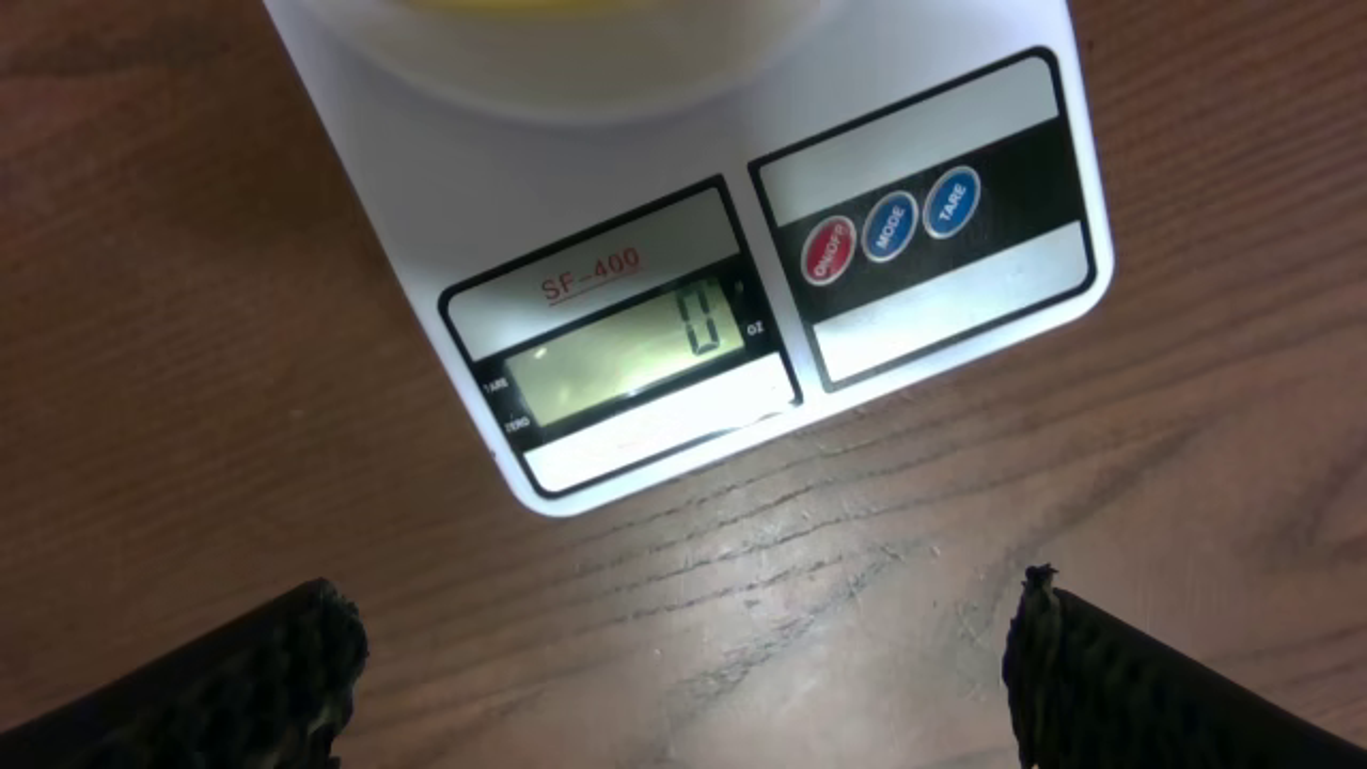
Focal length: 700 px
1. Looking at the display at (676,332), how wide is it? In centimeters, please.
1.8
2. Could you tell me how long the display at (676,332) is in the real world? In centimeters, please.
5.1
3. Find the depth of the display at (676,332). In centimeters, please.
15.7
